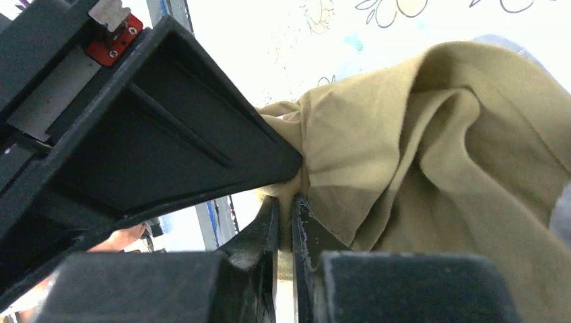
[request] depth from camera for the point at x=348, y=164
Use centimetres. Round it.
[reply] 11
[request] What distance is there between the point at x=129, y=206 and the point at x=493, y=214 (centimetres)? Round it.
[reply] 11
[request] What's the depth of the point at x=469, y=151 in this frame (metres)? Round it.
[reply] 0.08
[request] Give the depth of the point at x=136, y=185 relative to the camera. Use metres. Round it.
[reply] 0.10
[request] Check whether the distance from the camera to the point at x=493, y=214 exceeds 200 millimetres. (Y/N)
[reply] N
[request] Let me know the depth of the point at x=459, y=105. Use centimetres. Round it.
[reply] 8
